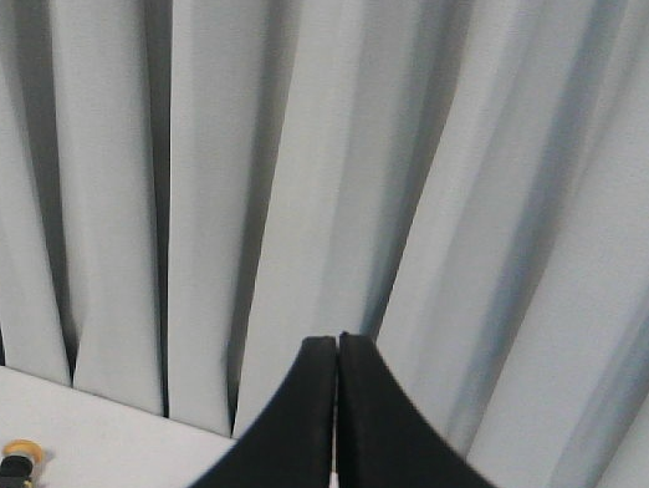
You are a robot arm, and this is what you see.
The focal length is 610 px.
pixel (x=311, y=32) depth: 44.8cm.
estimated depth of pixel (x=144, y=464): 66.3cm.
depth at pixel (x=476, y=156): 45.1cm.
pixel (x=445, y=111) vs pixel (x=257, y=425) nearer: Pixel (x=257, y=425).
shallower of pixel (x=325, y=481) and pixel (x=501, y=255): Pixel (x=325, y=481).
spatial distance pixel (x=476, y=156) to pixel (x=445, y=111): 4.8cm.
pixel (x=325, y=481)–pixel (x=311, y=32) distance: 42.0cm.
